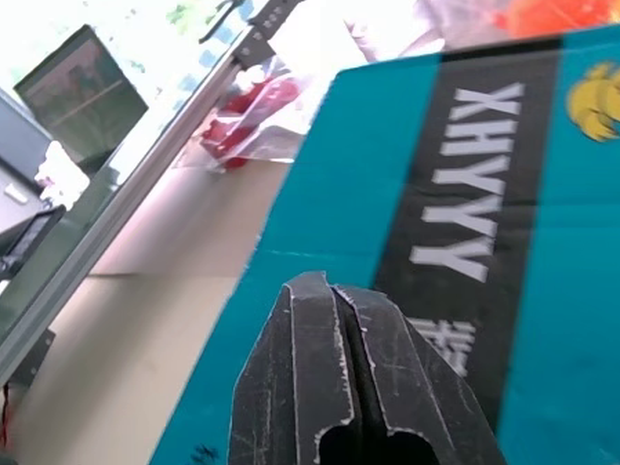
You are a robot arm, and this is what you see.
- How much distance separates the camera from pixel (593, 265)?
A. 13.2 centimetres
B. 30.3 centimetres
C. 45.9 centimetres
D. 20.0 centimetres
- A.
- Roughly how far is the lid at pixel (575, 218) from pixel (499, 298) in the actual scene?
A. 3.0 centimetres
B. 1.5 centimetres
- A.
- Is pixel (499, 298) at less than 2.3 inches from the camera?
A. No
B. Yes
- A.
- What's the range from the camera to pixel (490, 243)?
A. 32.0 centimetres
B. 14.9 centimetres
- B.
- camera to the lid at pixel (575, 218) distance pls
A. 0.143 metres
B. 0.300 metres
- A.
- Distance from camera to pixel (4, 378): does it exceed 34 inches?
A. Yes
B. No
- B.
